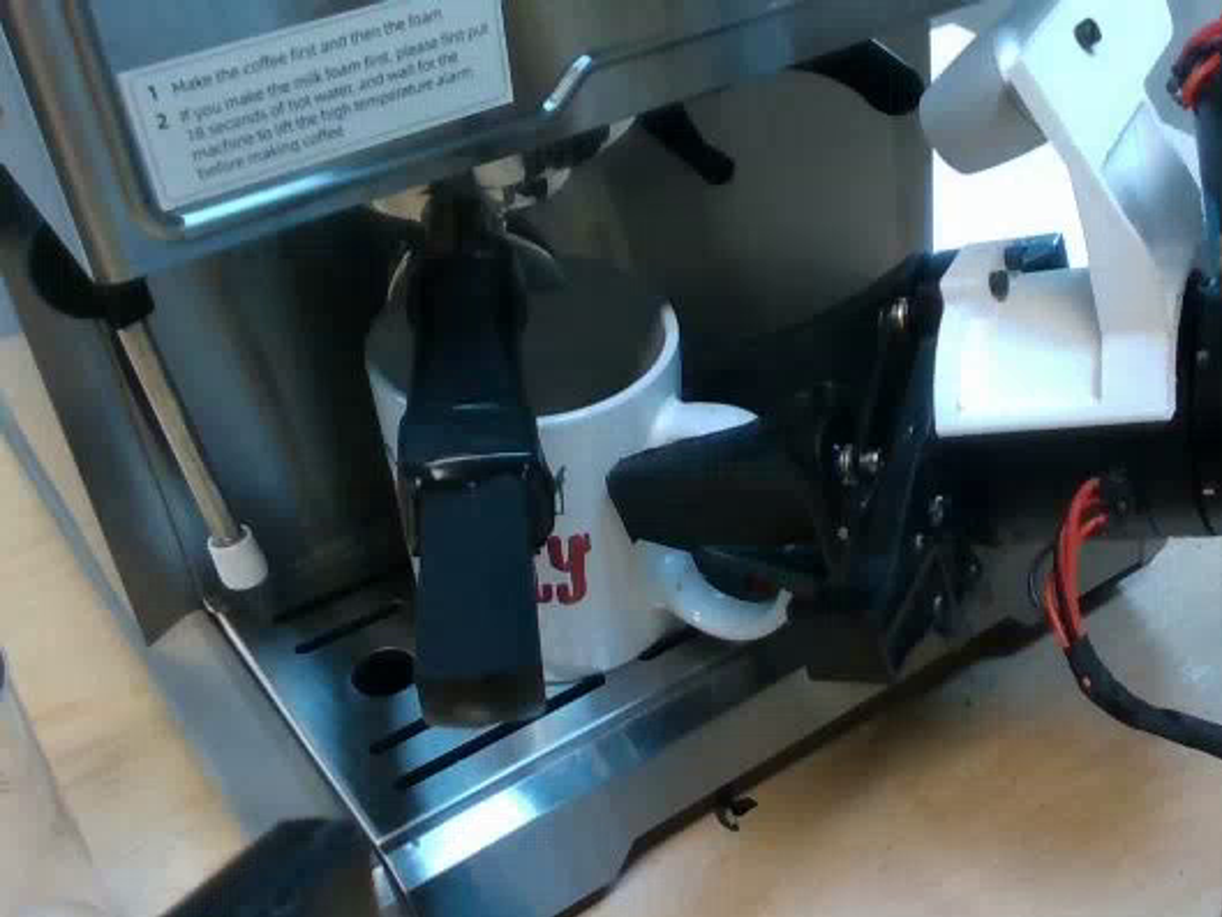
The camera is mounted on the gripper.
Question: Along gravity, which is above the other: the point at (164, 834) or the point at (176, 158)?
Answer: point at (176, 158)

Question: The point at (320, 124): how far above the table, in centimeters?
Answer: 24.2

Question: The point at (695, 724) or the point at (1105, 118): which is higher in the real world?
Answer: point at (1105, 118)

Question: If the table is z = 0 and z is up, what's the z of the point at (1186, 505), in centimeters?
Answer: 16.8

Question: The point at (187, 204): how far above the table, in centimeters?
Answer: 23.4

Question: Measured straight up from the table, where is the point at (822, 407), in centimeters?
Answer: 16.6

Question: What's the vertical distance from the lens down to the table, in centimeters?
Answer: 35.6

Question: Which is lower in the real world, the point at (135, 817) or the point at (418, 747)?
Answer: point at (135, 817)

